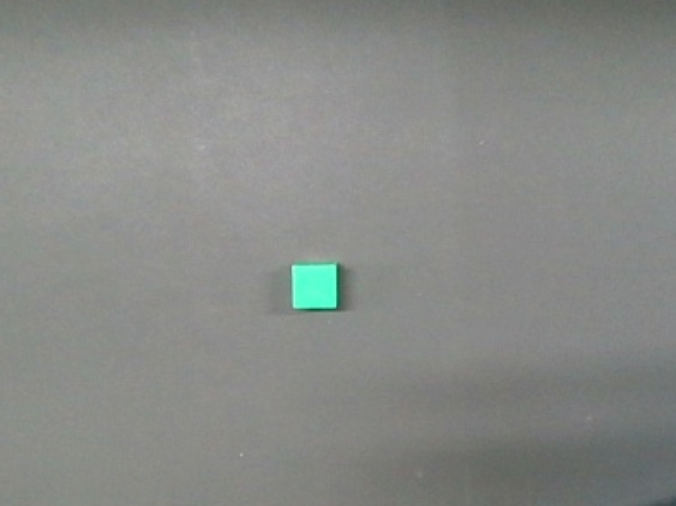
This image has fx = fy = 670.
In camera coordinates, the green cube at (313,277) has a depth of 54.5 cm.
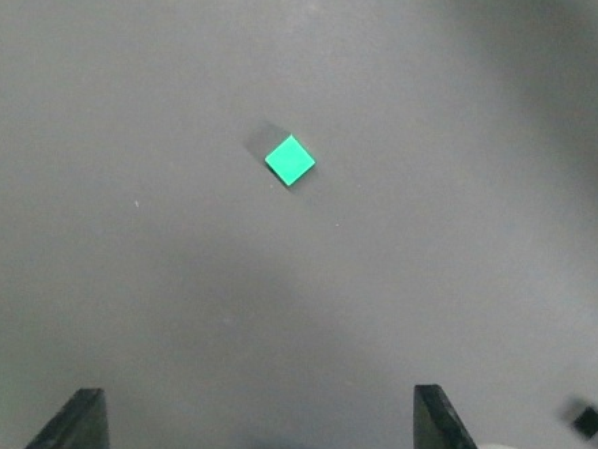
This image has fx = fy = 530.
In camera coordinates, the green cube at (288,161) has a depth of 52.1 cm.
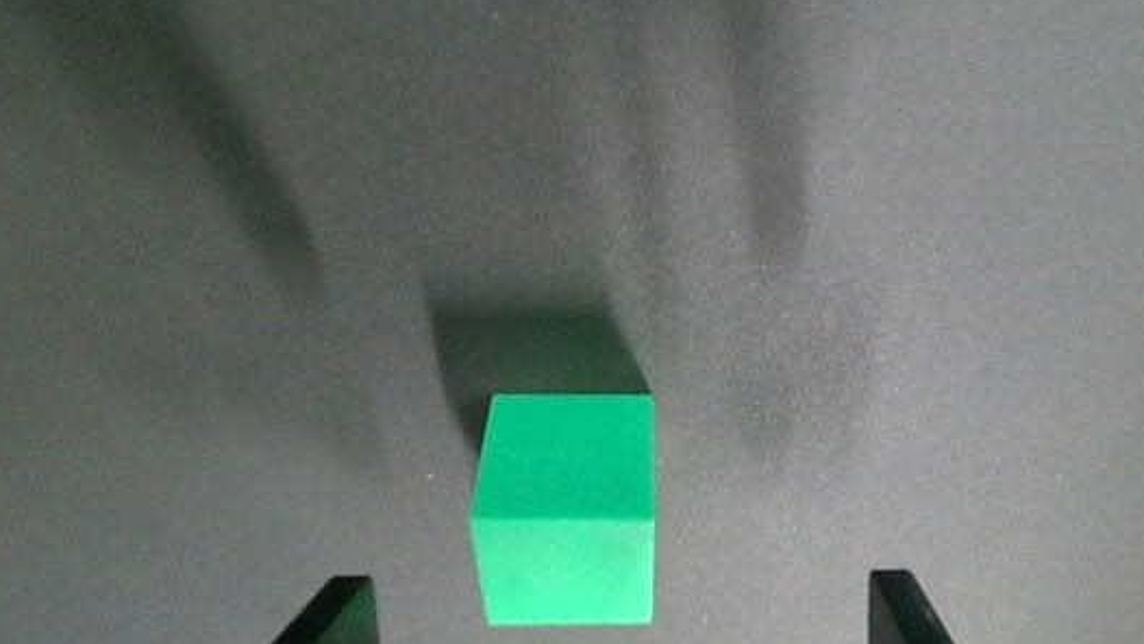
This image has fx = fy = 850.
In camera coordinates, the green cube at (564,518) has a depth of 15.8 cm.
